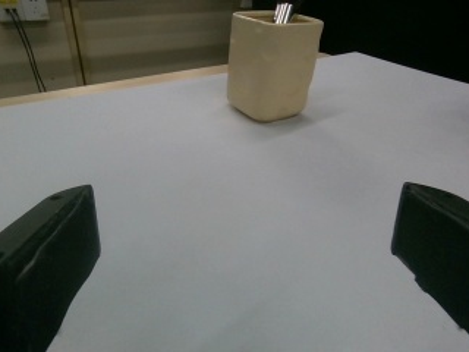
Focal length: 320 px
How wide must the gripper open to fit around the cup? About 9.5cm.
Where along the depth axis is the cup, counting from the camera? About 32.1cm.
